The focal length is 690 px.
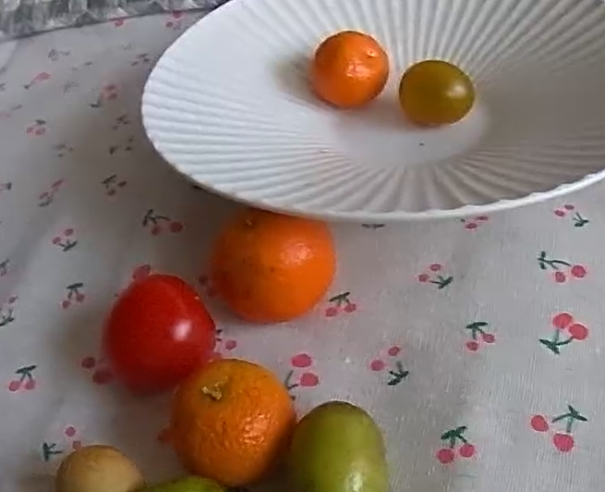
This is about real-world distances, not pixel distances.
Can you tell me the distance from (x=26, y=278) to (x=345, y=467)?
0.167 meters

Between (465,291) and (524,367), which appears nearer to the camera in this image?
(524,367)

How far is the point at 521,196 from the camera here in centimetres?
19.9

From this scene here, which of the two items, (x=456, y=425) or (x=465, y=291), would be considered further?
(x=465, y=291)

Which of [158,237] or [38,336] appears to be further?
[158,237]

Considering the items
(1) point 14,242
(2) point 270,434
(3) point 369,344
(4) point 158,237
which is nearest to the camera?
(2) point 270,434

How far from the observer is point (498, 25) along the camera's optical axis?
31.6cm

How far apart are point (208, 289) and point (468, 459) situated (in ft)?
0.375

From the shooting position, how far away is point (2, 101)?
401 millimetres

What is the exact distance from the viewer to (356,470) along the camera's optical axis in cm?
17.2

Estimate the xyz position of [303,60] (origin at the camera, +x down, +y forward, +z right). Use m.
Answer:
(-0.090, 0.326, 0.000)

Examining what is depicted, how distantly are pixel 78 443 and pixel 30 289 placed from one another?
8.1 cm

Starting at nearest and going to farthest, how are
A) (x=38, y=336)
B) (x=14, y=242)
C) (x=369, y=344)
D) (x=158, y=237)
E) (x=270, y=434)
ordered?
1. (x=270, y=434)
2. (x=369, y=344)
3. (x=38, y=336)
4. (x=158, y=237)
5. (x=14, y=242)

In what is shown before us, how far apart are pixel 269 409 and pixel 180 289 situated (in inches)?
2.16

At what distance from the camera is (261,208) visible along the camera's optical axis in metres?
0.215

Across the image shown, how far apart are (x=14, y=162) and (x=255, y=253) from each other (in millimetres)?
192

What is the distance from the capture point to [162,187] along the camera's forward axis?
0.292 m

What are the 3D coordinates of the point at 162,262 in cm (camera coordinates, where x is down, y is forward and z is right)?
(0.5, 26.3, -5.4)

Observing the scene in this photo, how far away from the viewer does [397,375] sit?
0.210 m

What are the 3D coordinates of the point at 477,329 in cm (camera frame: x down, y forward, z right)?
(2.6, 21.6, 5.6)

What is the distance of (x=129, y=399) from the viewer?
221mm

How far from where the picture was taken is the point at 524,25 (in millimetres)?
310

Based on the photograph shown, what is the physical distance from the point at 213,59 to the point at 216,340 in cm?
15.0
